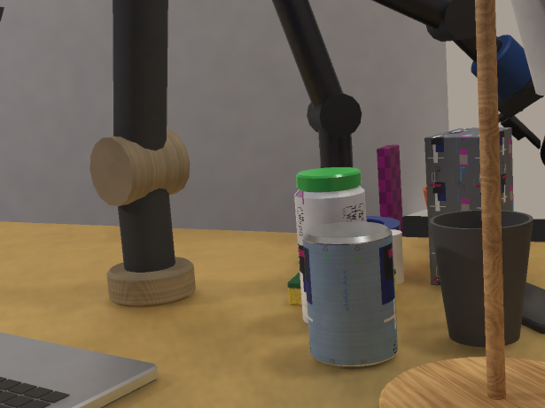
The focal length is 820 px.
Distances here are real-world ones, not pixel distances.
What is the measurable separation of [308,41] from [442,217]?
0.403 meters

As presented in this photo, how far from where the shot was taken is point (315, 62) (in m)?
1.068

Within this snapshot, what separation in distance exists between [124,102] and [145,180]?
0.086 m

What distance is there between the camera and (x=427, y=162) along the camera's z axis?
0.878 meters

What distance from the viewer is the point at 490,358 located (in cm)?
55.9

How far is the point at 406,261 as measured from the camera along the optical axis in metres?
1.011

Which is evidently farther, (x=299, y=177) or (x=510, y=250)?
(x=299, y=177)

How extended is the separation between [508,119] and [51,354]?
755 mm

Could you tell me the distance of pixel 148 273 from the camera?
0.897 m

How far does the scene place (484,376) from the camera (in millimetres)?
604

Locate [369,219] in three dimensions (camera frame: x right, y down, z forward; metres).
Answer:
(0.123, 0.020, 1.044)

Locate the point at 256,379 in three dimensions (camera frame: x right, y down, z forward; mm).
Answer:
(-13, 142, 663)

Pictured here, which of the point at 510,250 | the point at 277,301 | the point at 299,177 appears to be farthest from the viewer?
the point at 277,301

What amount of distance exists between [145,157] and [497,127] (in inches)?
17.29

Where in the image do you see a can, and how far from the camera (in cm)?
(350, 294), 65.6 cm

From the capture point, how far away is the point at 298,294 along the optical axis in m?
0.854

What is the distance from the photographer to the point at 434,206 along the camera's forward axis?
0.882 m
